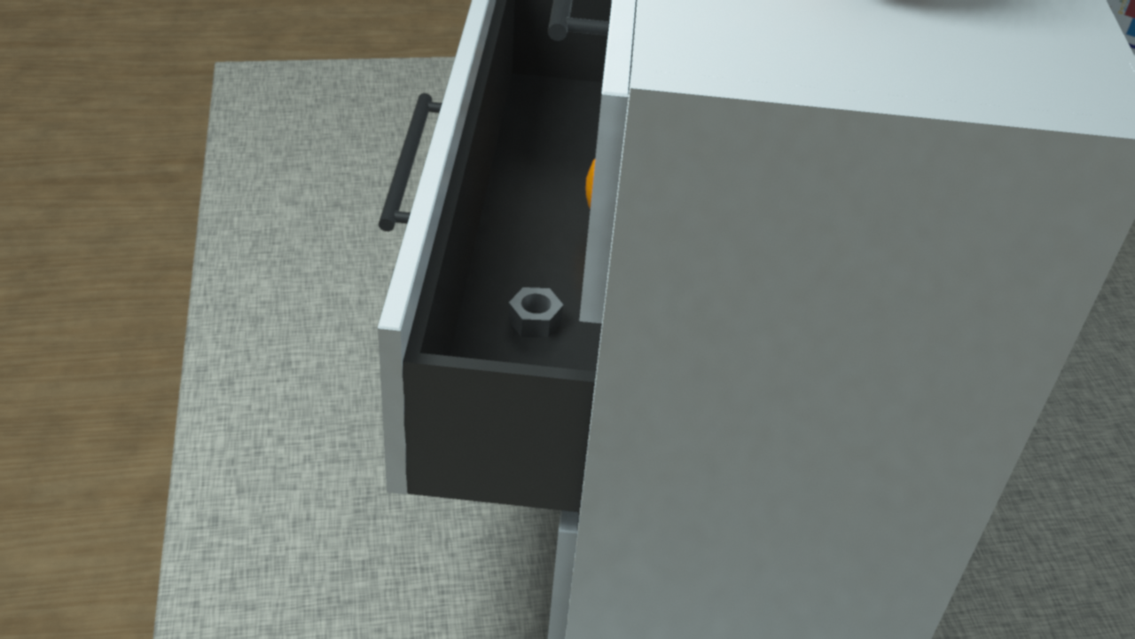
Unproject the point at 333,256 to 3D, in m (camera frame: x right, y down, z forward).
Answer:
(-0.220, -0.059, 1.143)

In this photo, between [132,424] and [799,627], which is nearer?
[799,627]

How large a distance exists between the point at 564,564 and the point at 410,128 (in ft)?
1.095

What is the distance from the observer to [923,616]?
2.388 feet

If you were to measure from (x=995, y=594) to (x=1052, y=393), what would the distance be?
240mm

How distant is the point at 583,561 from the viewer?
28.29 inches

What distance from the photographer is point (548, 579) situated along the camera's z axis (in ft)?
2.930

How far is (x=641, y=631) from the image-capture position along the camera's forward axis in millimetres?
763

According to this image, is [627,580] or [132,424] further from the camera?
[132,424]

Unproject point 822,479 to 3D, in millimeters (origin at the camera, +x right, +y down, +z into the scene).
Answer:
(137, 86, 653)

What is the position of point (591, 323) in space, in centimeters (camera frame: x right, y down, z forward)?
(1.7, 0.3, 84.5)

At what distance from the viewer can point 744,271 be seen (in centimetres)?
56.0

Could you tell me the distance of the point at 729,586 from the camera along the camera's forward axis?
0.723 metres

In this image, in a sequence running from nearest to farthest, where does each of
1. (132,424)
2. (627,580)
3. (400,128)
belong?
1. (627,580)
2. (400,128)
3. (132,424)

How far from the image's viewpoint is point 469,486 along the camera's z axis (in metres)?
0.719

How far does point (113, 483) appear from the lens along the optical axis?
1972 millimetres

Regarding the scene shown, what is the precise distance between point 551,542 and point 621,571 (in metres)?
0.202

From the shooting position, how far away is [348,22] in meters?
3.093

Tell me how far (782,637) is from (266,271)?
1.977 ft

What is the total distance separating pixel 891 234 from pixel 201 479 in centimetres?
60.7

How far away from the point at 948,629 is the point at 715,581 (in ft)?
0.852

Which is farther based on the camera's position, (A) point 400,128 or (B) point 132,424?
(B) point 132,424

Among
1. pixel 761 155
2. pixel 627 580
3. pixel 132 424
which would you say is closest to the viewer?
pixel 761 155
